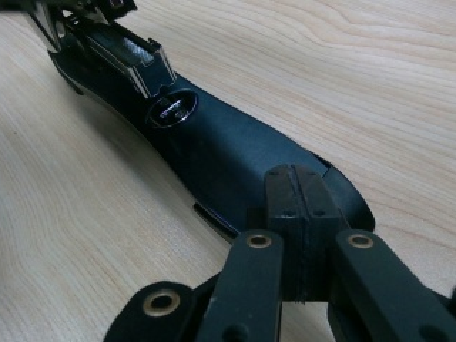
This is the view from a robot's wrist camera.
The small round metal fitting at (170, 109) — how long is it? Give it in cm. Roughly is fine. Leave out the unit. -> 3
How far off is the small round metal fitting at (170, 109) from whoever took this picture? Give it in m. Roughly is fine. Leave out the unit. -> 0.16
